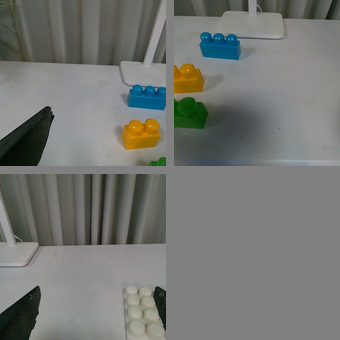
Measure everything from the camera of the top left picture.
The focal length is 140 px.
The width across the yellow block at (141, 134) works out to 7.2 cm.
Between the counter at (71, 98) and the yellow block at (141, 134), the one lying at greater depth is the counter.
